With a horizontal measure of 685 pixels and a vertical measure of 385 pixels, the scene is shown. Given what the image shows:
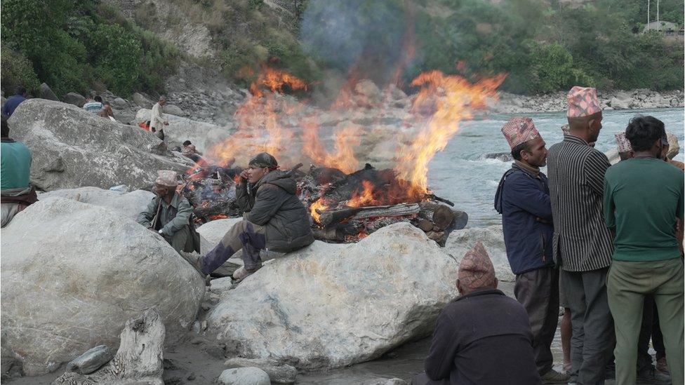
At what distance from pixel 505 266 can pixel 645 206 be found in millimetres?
4444

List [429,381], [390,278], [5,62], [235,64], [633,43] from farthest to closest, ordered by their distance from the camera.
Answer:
[633,43] → [235,64] → [5,62] → [390,278] → [429,381]

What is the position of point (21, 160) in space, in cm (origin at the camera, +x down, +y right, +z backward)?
(-29, -289, -616)

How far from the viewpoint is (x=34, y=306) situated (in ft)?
16.2

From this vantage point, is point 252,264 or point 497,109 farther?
point 497,109

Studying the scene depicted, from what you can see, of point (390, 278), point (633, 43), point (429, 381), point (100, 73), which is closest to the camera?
point (429, 381)

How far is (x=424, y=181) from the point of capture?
12148 mm

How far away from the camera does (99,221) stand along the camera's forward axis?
527 cm

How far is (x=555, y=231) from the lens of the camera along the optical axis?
174 inches

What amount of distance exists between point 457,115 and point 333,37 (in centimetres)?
1241

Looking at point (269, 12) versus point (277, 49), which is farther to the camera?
point (269, 12)

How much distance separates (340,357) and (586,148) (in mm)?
2421

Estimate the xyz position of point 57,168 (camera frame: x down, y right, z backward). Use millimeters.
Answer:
(-431, -5159, -12391)

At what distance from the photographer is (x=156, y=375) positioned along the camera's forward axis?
14.9ft

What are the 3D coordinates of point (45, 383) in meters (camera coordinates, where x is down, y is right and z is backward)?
(1.31, -2.04, -4.71)

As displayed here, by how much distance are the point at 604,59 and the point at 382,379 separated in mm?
53235

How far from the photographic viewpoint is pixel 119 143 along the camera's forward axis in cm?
1320

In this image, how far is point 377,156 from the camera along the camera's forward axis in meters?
15.8

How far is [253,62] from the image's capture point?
40.1 metres

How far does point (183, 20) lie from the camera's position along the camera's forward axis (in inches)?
1838

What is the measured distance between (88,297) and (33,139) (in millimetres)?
8532

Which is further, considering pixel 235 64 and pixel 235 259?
pixel 235 64

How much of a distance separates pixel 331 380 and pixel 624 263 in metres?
2.26
